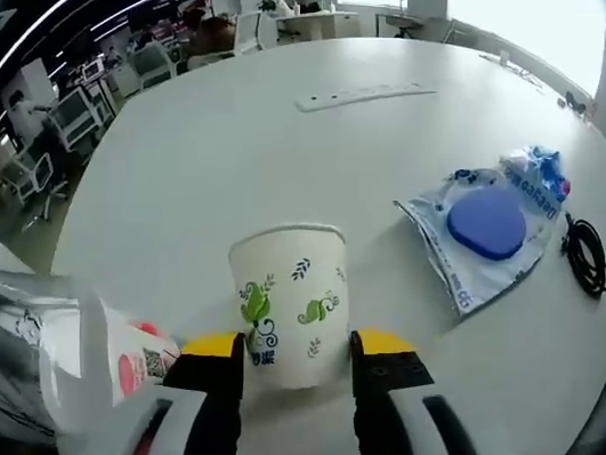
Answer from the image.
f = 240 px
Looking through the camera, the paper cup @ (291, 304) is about 4 inches away.
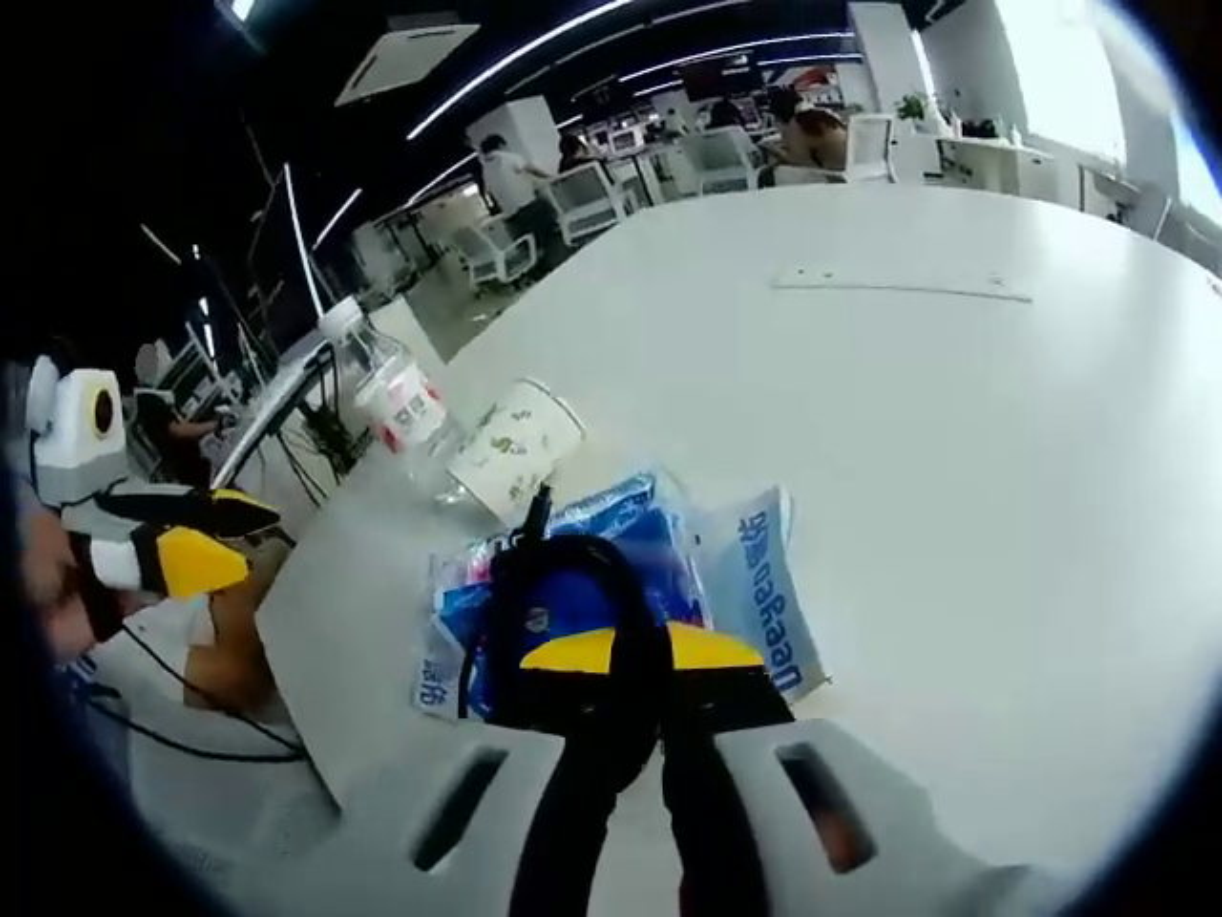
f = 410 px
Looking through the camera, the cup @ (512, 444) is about 9 inches away.
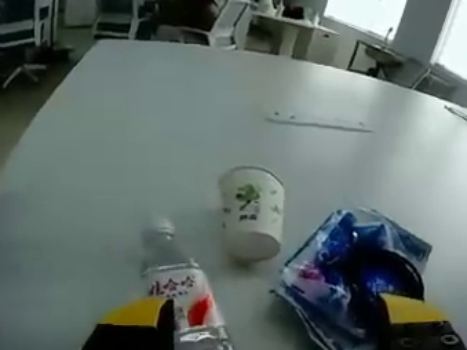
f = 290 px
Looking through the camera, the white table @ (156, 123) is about 18 inches away.
